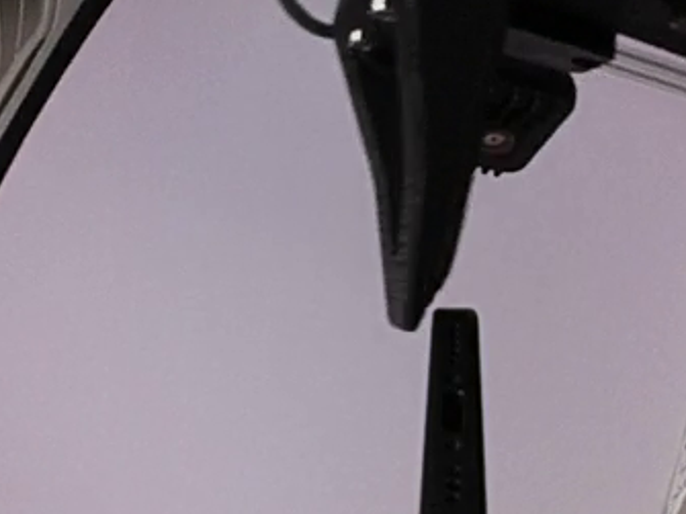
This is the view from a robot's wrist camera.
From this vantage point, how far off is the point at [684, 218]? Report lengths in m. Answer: The depth is 0.779 meters.
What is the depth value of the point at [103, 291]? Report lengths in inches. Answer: 33.9 inches.
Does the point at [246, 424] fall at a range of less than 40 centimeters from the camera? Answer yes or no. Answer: No
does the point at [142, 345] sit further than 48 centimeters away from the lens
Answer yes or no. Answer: Yes
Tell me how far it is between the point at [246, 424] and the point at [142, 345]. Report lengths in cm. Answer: About 16.5 centimeters apart.
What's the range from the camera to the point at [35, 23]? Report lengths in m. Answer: It's about 2.484 meters away.
